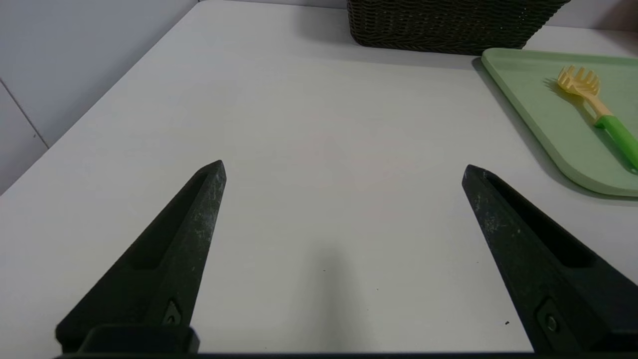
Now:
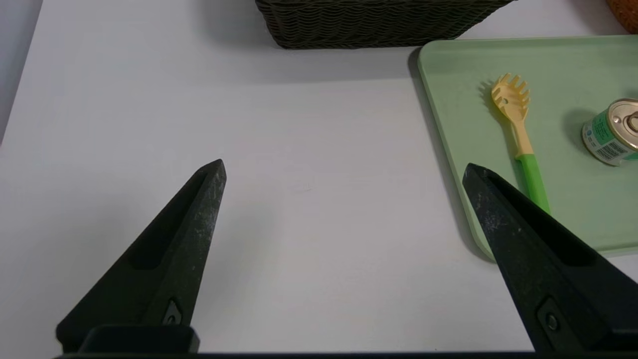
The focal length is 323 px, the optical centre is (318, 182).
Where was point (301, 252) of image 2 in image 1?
[372, 157]
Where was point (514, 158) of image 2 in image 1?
[593, 124]
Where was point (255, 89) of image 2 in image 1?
[337, 64]
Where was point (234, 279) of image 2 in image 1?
[304, 166]
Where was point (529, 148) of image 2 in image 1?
[608, 112]
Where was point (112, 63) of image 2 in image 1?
[226, 42]
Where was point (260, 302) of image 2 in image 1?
[328, 185]
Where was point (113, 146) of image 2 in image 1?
[215, 79]
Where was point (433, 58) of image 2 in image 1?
[496, 61]
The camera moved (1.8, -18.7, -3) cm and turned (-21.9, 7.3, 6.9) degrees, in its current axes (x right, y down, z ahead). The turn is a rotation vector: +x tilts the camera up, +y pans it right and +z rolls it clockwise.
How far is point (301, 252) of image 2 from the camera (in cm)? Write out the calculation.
Same point in image 1: (372, 157)
Lens distortion: small
With the camera's turn undone = (372, 157) rotated by (21.9, -7.3, -6.9) degrees = (322, 19)
Shift in y = 19 − 252 = -233 px
Pixels from centre = 19 − 182 = -163 px
Depth = (focal length × move down − pixels from centre × move ahead) / shift = (323 × (-18.7) − (-163) × (-3)) / (-233) = (-6040.1 − 489) / (-233) = -6529.1 / (-233) = 28.0 cm
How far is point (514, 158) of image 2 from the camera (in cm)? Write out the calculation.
Same point in image 1: (593, 124)
Lens distortion: small
With the camera's turn undone = (593, 124) rotated by (21.9, -7.3, -6.9) degrees = (551, -41)
Shift in y = -41 − 158 = -199 px
Pixels from centre = -41 − 182 = -223 px
Depth = (focal length × move down − pixels from centre × move ahead) / shift = (323 × (-18.7) − (-223) × (-3)) / (-199) = (-6040.1 − 669) / (-199) = -6709.1 / (-199) = 33.7 cm
